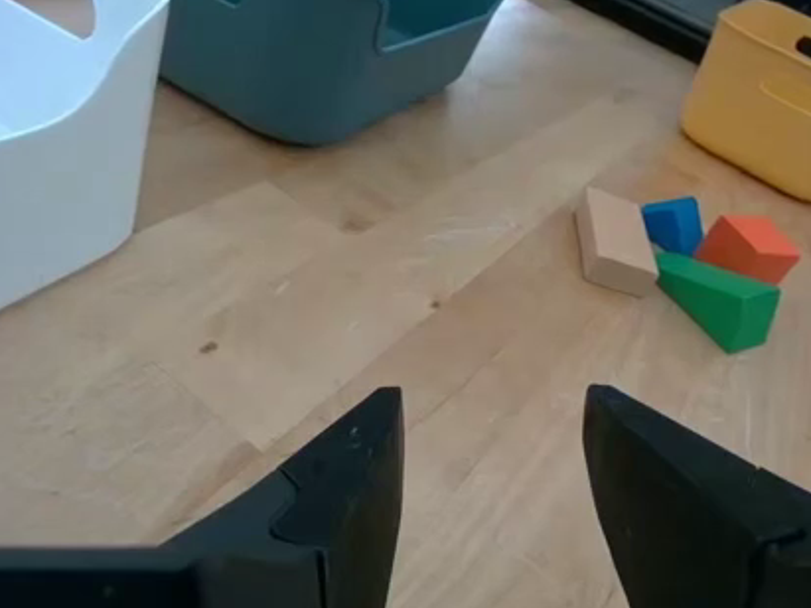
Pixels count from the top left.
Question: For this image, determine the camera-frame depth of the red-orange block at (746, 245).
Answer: 0.291 metres

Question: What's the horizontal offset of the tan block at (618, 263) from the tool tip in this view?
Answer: Right: 0.070 metres

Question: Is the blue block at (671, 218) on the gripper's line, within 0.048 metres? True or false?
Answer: False

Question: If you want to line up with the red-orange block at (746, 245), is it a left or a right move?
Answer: Right

